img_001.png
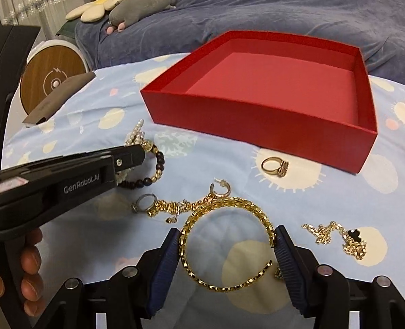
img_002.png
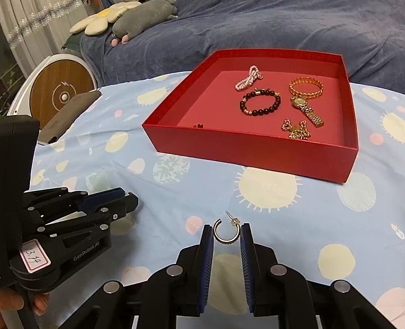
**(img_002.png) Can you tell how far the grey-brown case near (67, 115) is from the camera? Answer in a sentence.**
The image puts the grey-brown case near (67, 115) at a depth of 483 mm.

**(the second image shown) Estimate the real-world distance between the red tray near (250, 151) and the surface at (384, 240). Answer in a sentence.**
The red tray near (250, 151) and the surface at (384, 240) sit about 162 mm from each other.

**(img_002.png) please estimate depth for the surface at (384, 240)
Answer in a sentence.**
Along the camera's viewing axis, the surface at (384, 240) is 127 mm out.

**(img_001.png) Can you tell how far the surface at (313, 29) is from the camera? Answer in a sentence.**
The distance between the lens and the surface at (313, 29) is 549 mm.

